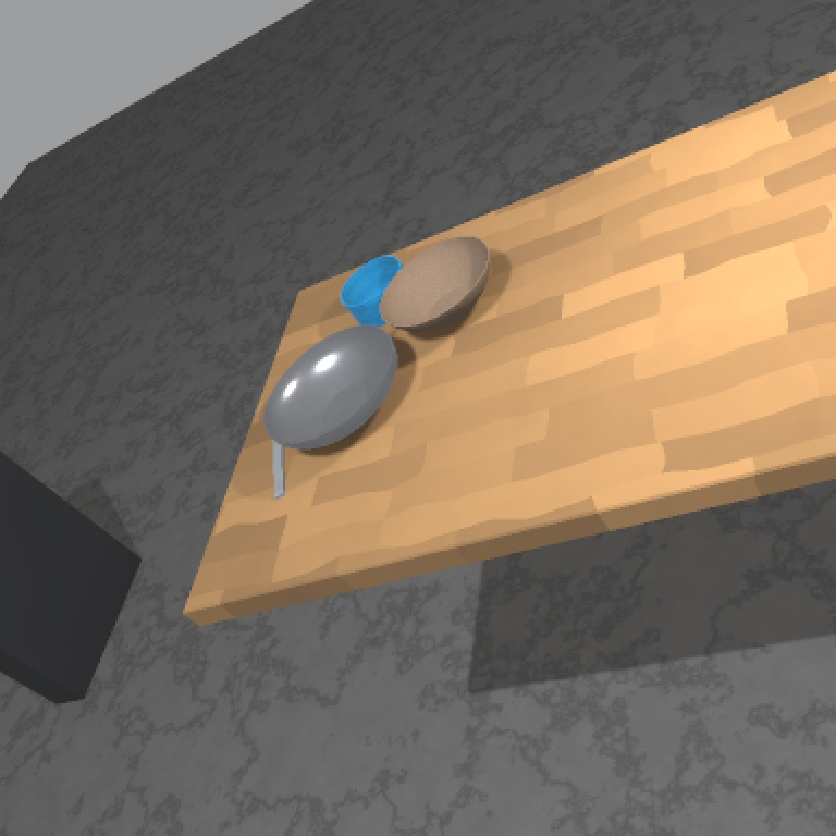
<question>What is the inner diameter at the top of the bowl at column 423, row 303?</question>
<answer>Approx. 13.8 centimeters.</answer>
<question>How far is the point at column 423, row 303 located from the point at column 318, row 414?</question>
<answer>Approx. 17.6 centimeters.</answer>
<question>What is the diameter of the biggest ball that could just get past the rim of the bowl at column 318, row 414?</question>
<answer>Approx. 16.7 centimeters.</answer>
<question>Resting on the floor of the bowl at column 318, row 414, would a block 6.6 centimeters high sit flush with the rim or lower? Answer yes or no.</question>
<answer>No.</answer>
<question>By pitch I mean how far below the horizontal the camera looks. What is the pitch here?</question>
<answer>Approx. 35 deg.</answer>
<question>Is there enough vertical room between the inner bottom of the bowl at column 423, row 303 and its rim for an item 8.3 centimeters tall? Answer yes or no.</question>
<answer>No.</answer>
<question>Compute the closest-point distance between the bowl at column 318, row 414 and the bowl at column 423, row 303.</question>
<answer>Approx. 0.8 centimeters.</answer>
